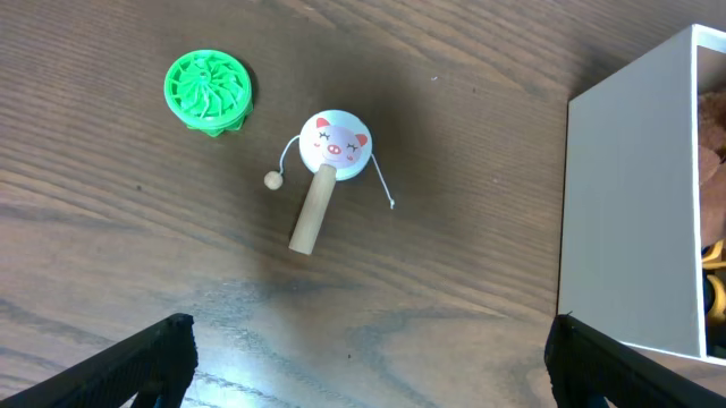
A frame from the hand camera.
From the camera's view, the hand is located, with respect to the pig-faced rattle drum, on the right.
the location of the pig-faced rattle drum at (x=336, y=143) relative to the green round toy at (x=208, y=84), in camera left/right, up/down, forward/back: 77 mm right, 33 mm down and 25 mm forward
